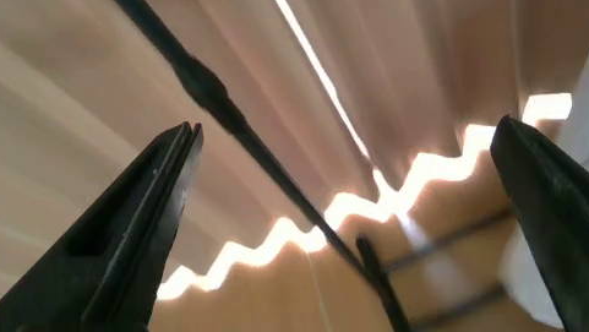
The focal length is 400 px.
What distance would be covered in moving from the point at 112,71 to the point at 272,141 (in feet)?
1.121

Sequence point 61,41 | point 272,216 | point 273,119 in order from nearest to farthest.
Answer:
point 61,41 → point 273,119 → point 272,216

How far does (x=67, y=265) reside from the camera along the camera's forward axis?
10.9 centimetres

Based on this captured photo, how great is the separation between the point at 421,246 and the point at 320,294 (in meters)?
0.295

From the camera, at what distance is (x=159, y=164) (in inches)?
5.93

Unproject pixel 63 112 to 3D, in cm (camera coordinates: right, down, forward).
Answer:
(-40.6, -9.5, 70.7)

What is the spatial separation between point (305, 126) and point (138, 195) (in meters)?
0.733

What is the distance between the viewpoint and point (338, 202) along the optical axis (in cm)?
111.9

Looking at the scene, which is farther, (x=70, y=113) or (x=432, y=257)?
(x=432, y=257)

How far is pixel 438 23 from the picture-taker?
0.734 meters

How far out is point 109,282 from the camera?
4.09 inches

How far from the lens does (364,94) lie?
2.702 ft

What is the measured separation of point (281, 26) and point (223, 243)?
2.222 feet

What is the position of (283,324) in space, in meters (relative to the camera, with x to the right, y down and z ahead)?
(-0.029, 0.416, 1.059)

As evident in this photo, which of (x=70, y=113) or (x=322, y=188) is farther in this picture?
(x=322, y=188)

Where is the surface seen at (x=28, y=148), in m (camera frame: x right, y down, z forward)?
(-0.488, -0.032, 0.745)

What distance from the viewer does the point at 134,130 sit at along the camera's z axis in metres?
0.765

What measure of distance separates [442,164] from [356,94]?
16.37 inches

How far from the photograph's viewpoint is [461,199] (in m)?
1.019

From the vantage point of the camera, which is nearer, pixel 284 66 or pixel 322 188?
pixel 284 66

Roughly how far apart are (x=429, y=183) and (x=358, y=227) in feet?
0.760

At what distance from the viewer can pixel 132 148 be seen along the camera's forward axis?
802 mm

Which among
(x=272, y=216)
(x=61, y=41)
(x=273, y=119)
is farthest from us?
(x=272, y=216)
